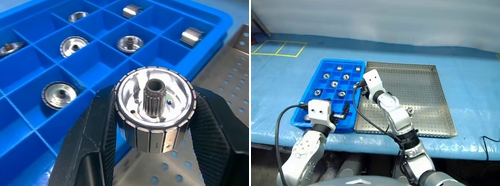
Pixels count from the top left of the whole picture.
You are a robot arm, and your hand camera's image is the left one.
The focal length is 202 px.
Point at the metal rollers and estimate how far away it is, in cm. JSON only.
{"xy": [154, 100], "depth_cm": 8.1}
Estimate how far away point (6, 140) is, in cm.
19.5
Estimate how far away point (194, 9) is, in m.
0.292
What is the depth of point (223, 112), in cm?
7.0
